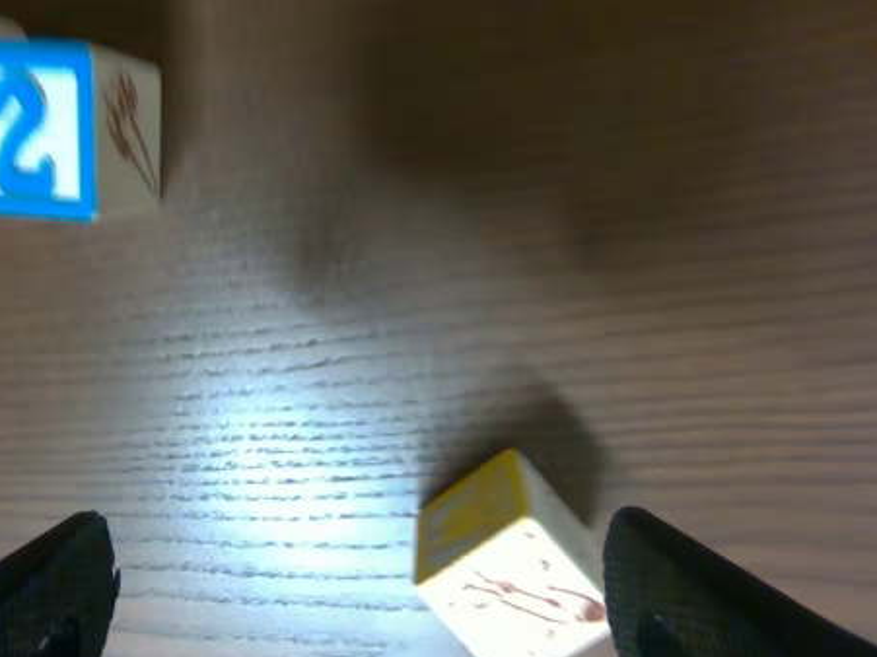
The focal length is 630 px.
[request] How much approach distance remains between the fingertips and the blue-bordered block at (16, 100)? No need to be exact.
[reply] That'd be 4cm.
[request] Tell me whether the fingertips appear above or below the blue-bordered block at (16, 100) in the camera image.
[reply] The fingertips appear below the blue-bordered block at (16, 100) in the camera image.
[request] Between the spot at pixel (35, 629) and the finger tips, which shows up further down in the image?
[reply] The spot at pixel (35, 629) is further down in the image.
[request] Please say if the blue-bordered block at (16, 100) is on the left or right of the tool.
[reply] Left, that's it.
